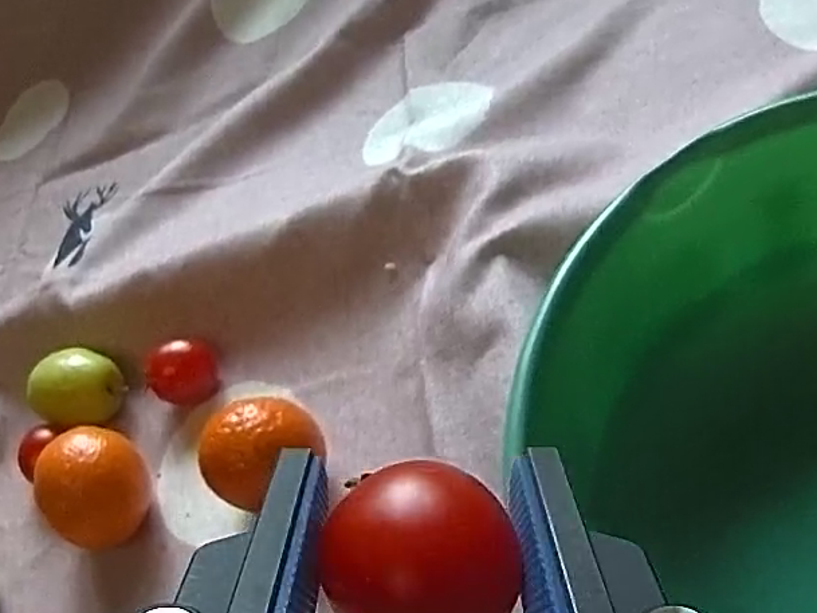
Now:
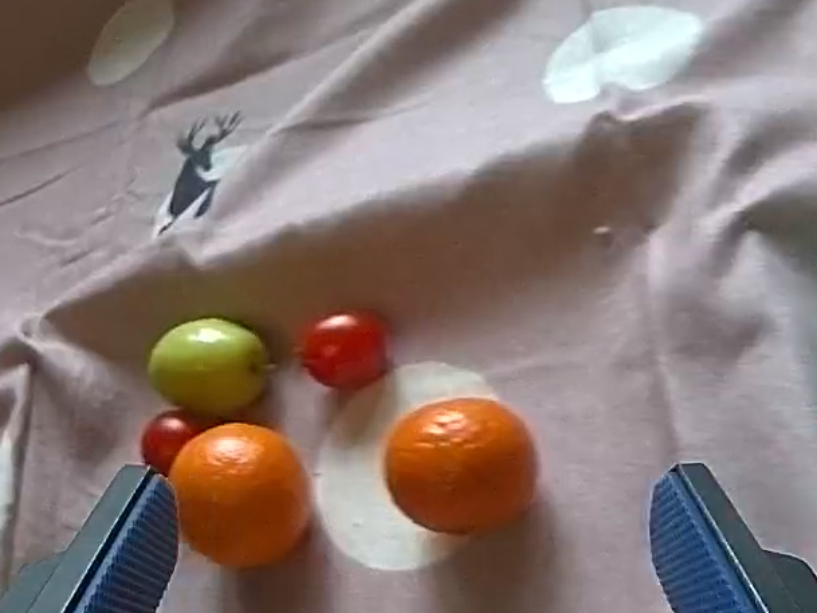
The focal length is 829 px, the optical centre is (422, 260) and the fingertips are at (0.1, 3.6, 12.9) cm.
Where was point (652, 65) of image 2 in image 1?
[448, 130]
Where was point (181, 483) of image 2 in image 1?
[40, 474]
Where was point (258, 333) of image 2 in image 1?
[115, 360]
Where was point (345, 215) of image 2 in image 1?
[185, 260]
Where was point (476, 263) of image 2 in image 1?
[287, 297]
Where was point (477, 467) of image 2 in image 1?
[264, 448]
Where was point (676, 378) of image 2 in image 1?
[433, 378]
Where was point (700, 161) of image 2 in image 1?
[468, 204]
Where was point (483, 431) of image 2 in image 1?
[271, 418]
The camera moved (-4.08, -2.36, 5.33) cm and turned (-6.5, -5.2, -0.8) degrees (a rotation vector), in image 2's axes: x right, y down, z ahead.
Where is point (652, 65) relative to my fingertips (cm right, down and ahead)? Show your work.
In image 1: (448, 130)
Lens distortion: too large to triangulate
Estimated depth ≈ 29.9 cm
Right of the camera ≈ 8.7 cm
Down from the camera ≈ -7.4 cm
From the fingertips = (right, down, depth) − fingertips = (8.7, -7.4, 29.9) − (0.1, 3.6, 12.9) = (8.6, -11.0, 17.0) cm
Between the fingers? no
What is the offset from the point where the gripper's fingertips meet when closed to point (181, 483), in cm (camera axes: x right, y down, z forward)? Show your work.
In image 1: (40, 474)
Lens distortion: too large to triangulate
Estimated depth ≈ 23.7 cm
Right of the camera ≈ -7.3 cm
Down from the camera ≈ 6.7 cm
From the fingertips = (right, down, depth) − fingertips = (-7.3, 6.7, 23.7) − (0.1, 3.6, 12.9) = (-7.4, 3.1, 10.8) cm
Between the fingers? no
